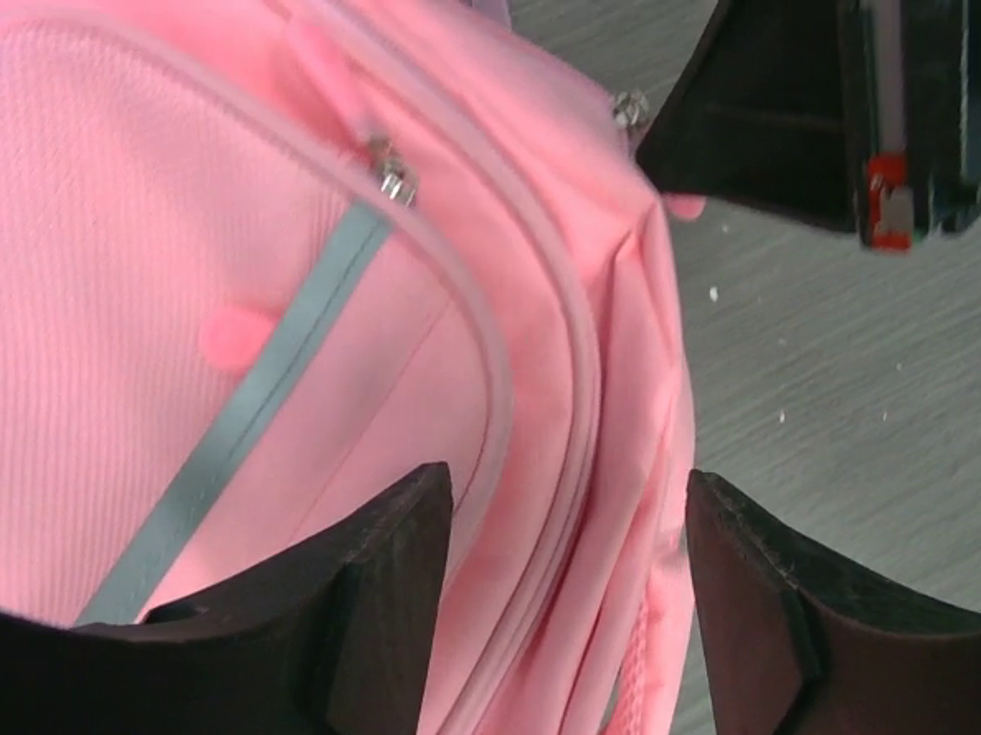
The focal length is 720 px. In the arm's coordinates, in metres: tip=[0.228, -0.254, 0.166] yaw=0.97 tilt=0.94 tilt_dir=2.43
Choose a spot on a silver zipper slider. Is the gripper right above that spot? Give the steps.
Silver zipper slider: at (390, 169)
Going straight down, the gripper lands at: (546, 478)
Error right in the picture ≈ -0.038 m
Error up in the picture ≈ 0.072 m
Picture right, in the arm's axes = (cos(yaw), sin(yaw)) = (cos(0.97), sin(0.97)) = (0.565, 0.825)
Picture up, in the arm's axes = (-sin(yaw), cos(yaw)) = (-0.825, 0.565)
Move = error right * picture right + error up * picture up = -0.038 * (0.565, 0.825) + 0.072 * (-0.825, 0.565) = (-0.081, 0.009) m
New position = tip + move = (0.228, -0.254) + (-0.081, 0.009) = (0.147, -0.245) m
Length of the move = sqrt((-0.081)^2 + 0.009^2) = 0.081 m
Lined up (within 0.02 m)? 0.081 >= 0.02, so no
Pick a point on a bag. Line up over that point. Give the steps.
Bag: at (273, 238)
Going straight down, the gripper lands at: (546, 478)
Error right in the picture ≈ -0.064 m
Error up in the picture ≈ 0.054 m
Picture right, in the arm's axes = (cos(yaw), sin(yaw)) = (cos(0.97), sin(0.97)) = (0.565, 0.825)
Picture up, in the arm's axes = (-sin(yaw), cos(yaw)) = (-0.825, 0.565)
Move = error right * picture right + error up * picture up = -0.064 * (0.565, 0.825) + 0.054 * (-0.825, 0.565) = (-0.081, -0.022) m
New position = tip + move = (0.228, -0.254) + (-0.081, -0.022) = (0.147, -0.276) m
Length of the move = sqrt((-0.081)^2 + (-0.022)^2) = 0.084 m
Lined up before the move (within 0.02 m)? 0.084 >= 0.02, so no
